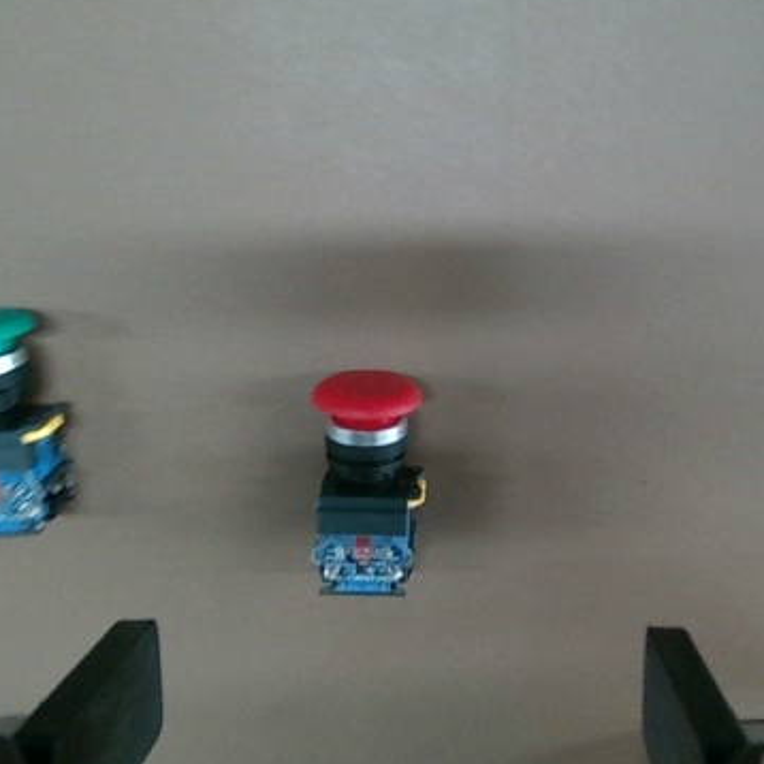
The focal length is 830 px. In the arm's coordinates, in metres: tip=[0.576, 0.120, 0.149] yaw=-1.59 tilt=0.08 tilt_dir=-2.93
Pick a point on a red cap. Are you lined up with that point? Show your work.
Red cap: pixel (361, 398)
Where the gripper would land: (424, 424)
Gap right in the picture: about -0.021 m
Gap up in the picture: about 0.018 m
Picture right, in the arm's axes = (cos(yaw), sin(yaw)) = (cos(-1.59), sin(-1.59)) = (-0.019, -1.000)
Picture up, in the arm's axes = (-sin(yaw), cos(yaw)) = (1.000, -0.019)
Move = gap right * picture right + gap up * picture up = -0.021 * (-0.019, -1.000) + 0.018 * (1.000, -0.019) = (0.018, 0.021) m
Target = tip + move = (0.576, 0.120) + (0.018, 0.021) = (0.594, 0.141) m
Distance to move = sqrt(0.018^2 + 0.021^2) = 0.028 m
Lined up (within 0.02 m)? 0.028 >= 0.02, so no
